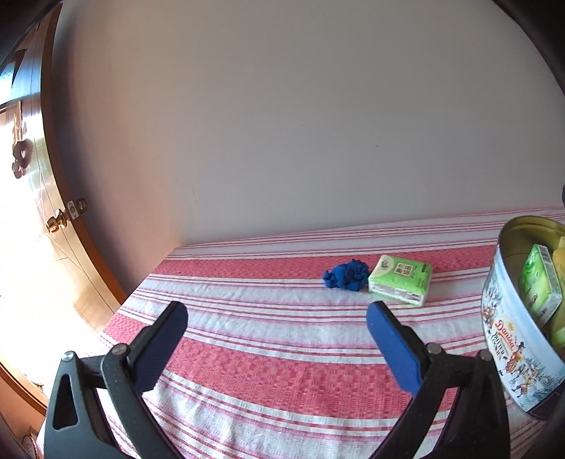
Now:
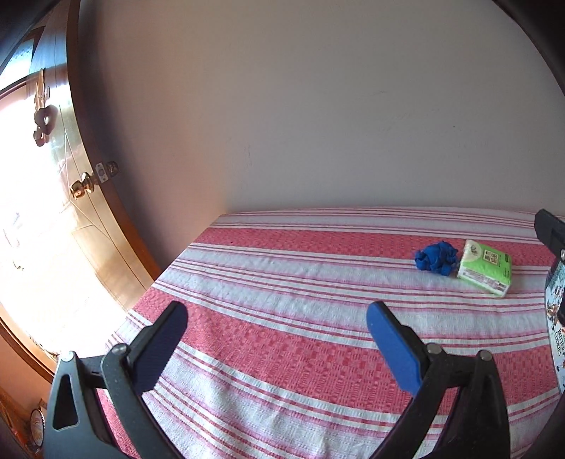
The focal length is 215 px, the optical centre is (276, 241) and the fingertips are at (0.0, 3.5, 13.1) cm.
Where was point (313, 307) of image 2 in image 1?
[233, 324]
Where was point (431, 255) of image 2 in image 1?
[338, 274]
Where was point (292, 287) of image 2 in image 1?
[219, 308]
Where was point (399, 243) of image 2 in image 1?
[317, 265]
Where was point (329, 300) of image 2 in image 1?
[247, 318]
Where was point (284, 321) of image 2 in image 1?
[210, 335]
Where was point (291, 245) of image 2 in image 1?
[225, 273]
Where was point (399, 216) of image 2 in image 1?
[317, 239]
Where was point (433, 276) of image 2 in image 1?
[343, 293]
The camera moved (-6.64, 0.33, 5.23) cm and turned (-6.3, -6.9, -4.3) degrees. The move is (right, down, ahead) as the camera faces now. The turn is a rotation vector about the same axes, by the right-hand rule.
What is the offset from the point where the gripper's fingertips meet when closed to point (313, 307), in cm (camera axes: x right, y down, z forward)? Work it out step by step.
Match in image 1: (233, 324)
Lens distortion: too large to triangulate
Estimated depth ≈ 21.0 cm
Right of the camera ≈ 3.8 cm
Down from the camera ≈ 6.7 cm
From the fingertips = (right, down, depth) − fingertips = (3.8, 6.7, 21.0) − (0.0, 3.5, 13.1) = (3.8, 3.2, 7.9) cm
Between the fingers? no
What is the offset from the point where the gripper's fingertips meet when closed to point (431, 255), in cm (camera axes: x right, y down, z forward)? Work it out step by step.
Match in image 1: (338, 274)
Lens distortion: too large to triangulate
Estimated depth ≈ 18.5 cm
Right of the camera ≈ 16.6 cm
Down from the camera ≈ 1.5 cm
From the fingertips = (right, down, depth) − fingertips = (16.6, 1.5, 18.5) − (0.0, 3.5, 13.1) = (16.6, -2.0, 5.4) cm
Between the fingers? no
